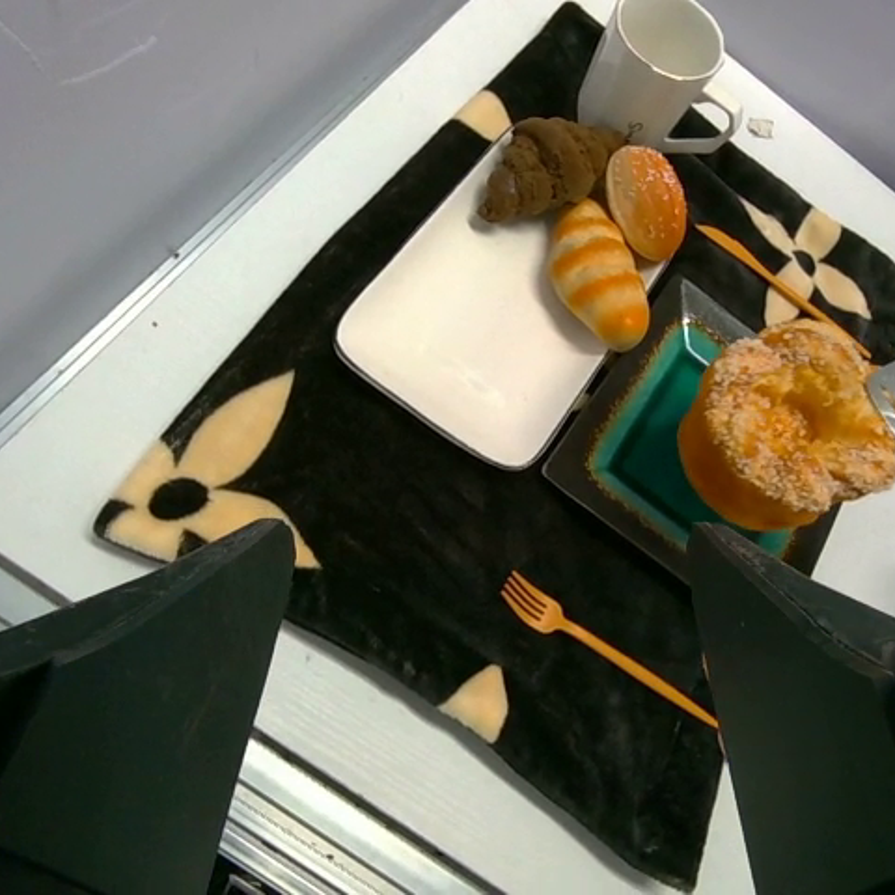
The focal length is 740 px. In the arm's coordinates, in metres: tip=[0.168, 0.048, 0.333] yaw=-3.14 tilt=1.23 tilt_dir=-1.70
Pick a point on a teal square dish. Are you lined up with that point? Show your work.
Teal square dish: pixel (649, 439)
Spot straight below the gripper: (330, 639)
Gap right in the picture ≈ 0.216 m
Gap up in the picture ≈ 0.149 m
Picture right, in the arm's axes = (cos(yaw), sin(yaw)) = (cos(-3.14), sin(-3.14)) = (-1.000, -0.002)
Picture up, in the arm's axes = (-sin(yaw), cos(yaw)) = (0.002, -1.000)
Move = gap right · picture right + gap up · picture up = 0.216 · (-1.000, -0.002) + 0.149 · (0.002, -1.000) = (-0.216, -0.149) m
Target = tip + move = (0.168, 0.048) + (-0.216, -0.149) = (-0.048, -0.101) m
Length of the move = √((-0.216)² + (-0.149)²) = 0.262 m
Lined up (within 0.02 m)? 0.262 ≥ 0.02, so no
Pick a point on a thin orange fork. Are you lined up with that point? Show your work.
Thin orange fork: pixel (606, 649)
Spot straight below the gripper: (330, 639)
Gap right in the picture ≈ 0.177 m
Gap up in the picture ≈ -0.001 m
Picture right, in the arm's axes = (cos(yaw), sin(yaw)) = (cos(-3.14), sin(-3.14)) = (-1.000, -0.002)
Picture up, in the arm's axes = (-sin(yaw), cos(yaw)) = (0.002, -1.000)
Move = gap right · picture right + gap up · picture up = 0.177 · (-1.000, -0.002) + (-0.001) · (0.002, -1.000) = (-0.177, 0.001) m
Target = tip + move = (0.168, 0.048) + (-0.177, 0.001) = (-0.009, 0.049) m
Length of the move = √((-0.177)² + 0.001²) = 0.177 m
Lined up (within 0.02 m)? 0.177 ≥ 0.02, so no
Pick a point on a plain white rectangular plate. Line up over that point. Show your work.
Plain white rectangular plate: pixel (455, 336)
Spot straight below the gripper: (330, 639)
Gap right in the picture ≈ 0.067 m
Gap up in the picture ≈ 0.202 m
Picture right, in the arm's axes = (cos(yaw), sin(yaw)) = (cos(-3.14), sin(-3.14)) = (-1.000, -0.002)
Picture up, in the arm's axes = (-sin(yaw), cos(yaw)) = (0.002, -1.000)
Move = gap right · picture right + gap up · picture up = 0.067 · (-1.000, -0.002) + 0.202 · (0.002, -1.000) = (-0.067, -0.202) m
Target = tip + move = (0.168, 0.048) + (-0.067, -0.202) = (0.101, -0.154) m
Length of the move = √((-0.067)² + (-0.202)²) = 0.213 m
Already lined up (within 0.02 m)? 0.213 ≥ 0.02, so no
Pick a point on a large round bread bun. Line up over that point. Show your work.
Large round bread bun: pixel (787, 429)
Spot straight below the gripper: (330, 639)
Gap right in the picture ≈ 0.231 m
Gap up in the picture ≈ 0.114 m
Picture right, in the arm's axes = (cos(yaw), sin(yaw)) = (cos(-3.14), sin(-3.14)) = (-1.000, -0.002)
Picture up, in the arm's axes = (-sin(yaw), cos(yaw)) = (0.002, -1.000)
Move = gap right · picture right + gap up · picture up = 0.231 · (-1.000, -0.002) + 0.114 · (0.002, -1.000) = (-0.231, -0.114) m
Target = tip + move = (0.168, 0.048) + (-0.231, -0.114) = (-0.063, -0.066) m
Length of the move = √((-0.231)² + (-0.114)²) = 0.258 m
Already lined up (within 0.02 m)? 0.258 ≥ 0.02, so no
